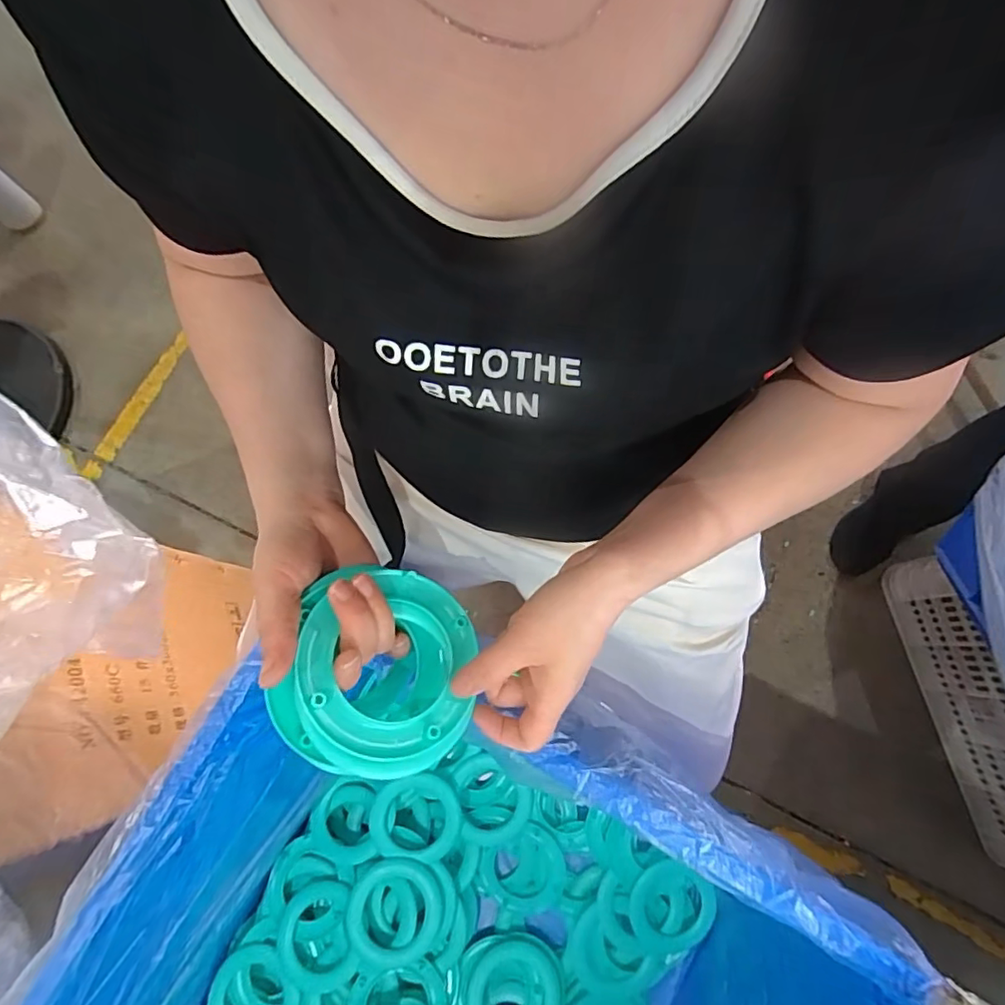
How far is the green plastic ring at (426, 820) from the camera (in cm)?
67.5
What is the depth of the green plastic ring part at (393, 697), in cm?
34.1
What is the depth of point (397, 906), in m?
0.636
